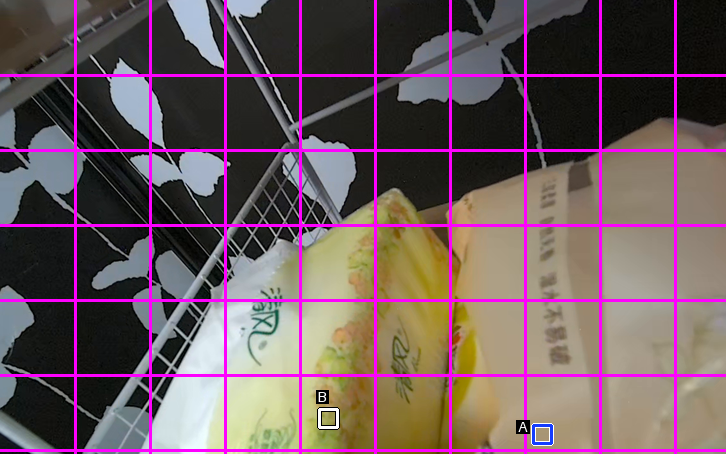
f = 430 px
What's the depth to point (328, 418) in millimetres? 97 millimetres
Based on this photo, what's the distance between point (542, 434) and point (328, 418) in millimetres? 45 millimetres
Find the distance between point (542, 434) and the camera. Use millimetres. 83 millimetres
